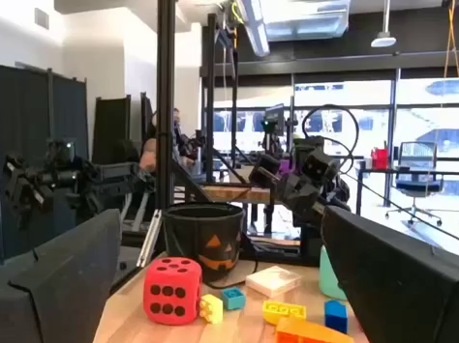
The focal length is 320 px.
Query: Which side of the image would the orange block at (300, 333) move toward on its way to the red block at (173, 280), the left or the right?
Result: Left.
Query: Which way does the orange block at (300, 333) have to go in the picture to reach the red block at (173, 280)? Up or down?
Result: Up.
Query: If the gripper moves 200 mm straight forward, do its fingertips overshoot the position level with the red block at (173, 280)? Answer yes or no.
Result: No.
